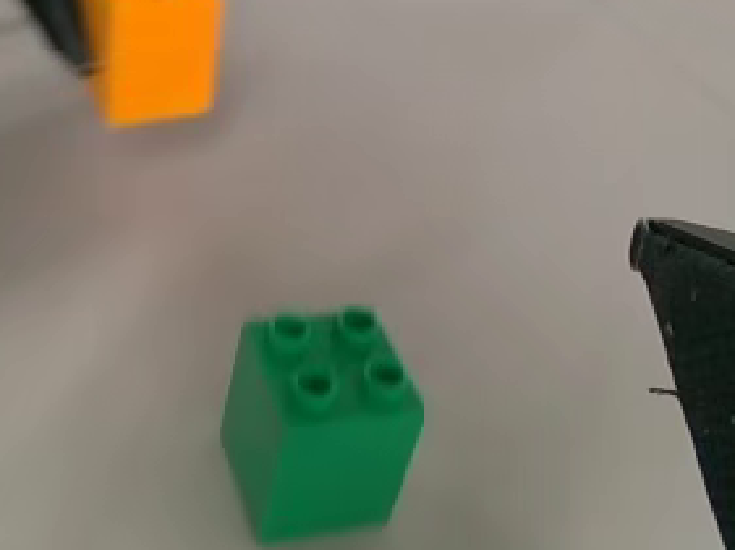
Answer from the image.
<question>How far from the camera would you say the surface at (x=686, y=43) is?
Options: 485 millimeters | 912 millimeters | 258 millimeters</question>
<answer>485 millimeters</answer>
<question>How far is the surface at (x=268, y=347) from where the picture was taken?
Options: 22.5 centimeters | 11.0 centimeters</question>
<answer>22.5 centimeters</answer>
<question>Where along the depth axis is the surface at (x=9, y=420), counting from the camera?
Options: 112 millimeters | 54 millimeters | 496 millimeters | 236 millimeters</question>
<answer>236 millimeters</answer>
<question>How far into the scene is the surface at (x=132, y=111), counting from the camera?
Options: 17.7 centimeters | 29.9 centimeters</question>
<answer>29.9 centimeters</answer>
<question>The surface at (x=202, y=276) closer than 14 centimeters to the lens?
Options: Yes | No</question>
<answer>No</answer>
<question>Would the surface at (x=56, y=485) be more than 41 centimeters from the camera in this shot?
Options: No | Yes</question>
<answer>No</answer>
